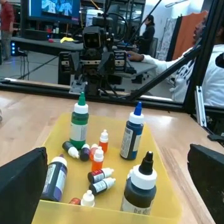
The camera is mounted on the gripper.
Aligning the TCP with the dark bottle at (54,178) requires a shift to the left.
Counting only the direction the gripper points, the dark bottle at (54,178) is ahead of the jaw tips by 0.140 m.
